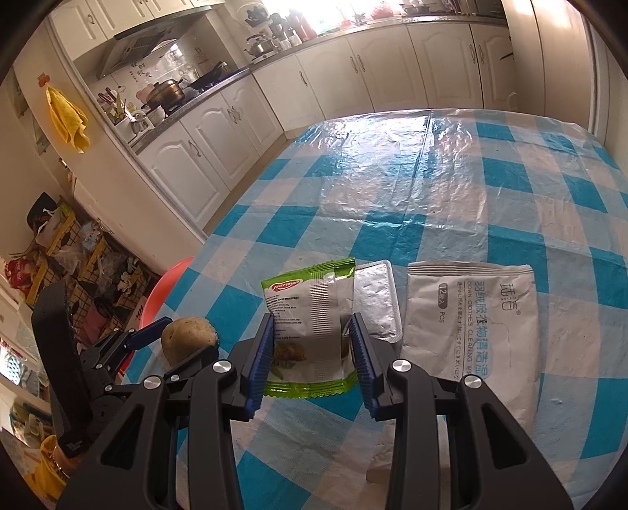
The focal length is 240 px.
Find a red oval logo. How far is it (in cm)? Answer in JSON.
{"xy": [284, 285], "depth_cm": 12.9}
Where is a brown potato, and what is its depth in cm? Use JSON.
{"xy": [186, 335], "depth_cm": 18.3}
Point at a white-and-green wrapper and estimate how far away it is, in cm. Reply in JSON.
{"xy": [310, 301], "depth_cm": 12.0}
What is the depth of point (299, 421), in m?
0.130
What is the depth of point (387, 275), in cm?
16.3
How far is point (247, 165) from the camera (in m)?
1.631
